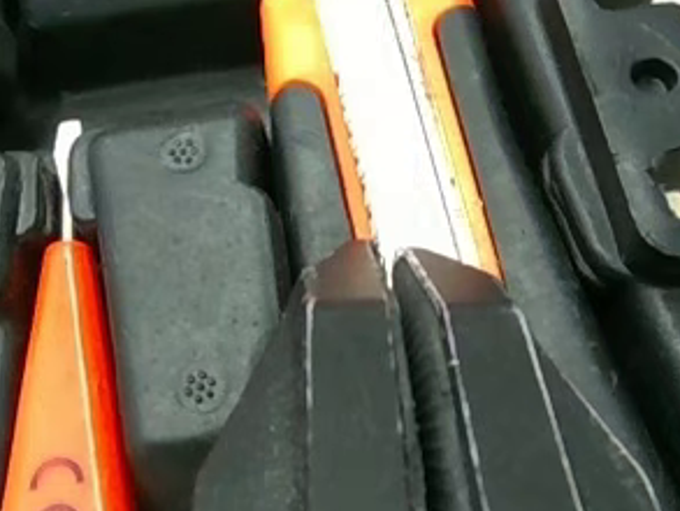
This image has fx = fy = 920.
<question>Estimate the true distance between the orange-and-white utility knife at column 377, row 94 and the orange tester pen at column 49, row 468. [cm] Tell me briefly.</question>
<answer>Looks like 5.8 centimetres.</answer>
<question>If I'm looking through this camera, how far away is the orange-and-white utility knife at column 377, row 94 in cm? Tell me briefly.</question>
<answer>I'd say 11.4 centimetres.</answer>
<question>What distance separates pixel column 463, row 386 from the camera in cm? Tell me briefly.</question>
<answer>Depth: 6.8 centimetres.</answer>
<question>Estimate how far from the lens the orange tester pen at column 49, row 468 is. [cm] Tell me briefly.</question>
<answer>The orange tester pen at column 49, row 468 sits about 9.5 centimetres away.</answer>
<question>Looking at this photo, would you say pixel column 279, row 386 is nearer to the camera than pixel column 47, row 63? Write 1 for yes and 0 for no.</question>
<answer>1</answer>
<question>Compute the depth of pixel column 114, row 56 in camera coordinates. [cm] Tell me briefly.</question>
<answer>Looks like 13.4 centimetres.</answer>
